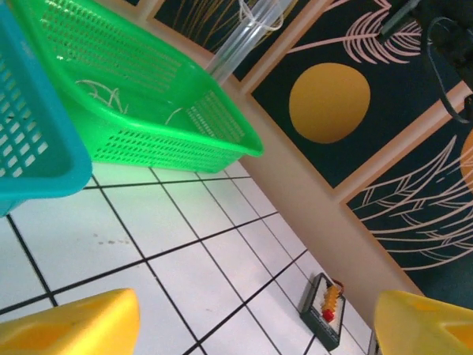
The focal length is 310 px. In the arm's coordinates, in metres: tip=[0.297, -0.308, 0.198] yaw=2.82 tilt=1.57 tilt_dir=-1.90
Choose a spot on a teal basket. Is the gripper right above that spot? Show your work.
Teal basket: at (44, 157)
Where the gripper would land: below the picture
Offset right in the picture ≈ -0.104 m
Offset up in the picture ≈ 0.128 m
Picture right, in the arm's axes = (cos(yaw), sin(yaw)) = (cos(2.82), sin(2.82)) = (-0.949, 0.316)
Picture up, in the arm's axes = (-sin(yaw), cos(yaw)) = (-0.316, -0.949)
Move = offset right × picture right + offset up × picture up = -0.104 × (-0.949, 0.316) + 0.128 × (-0.316, -0.949) = (0.058, -0.154) m
Goal = tip + move = (0.297, -0.308) + (0.058, -0.154) = (0.355, -0.462) m
Length of the move = √(0.058² + (-0.154)²) = 0.165 m
Lined up (within 0.02 m)? 0.165 ≥ 0.02, so no
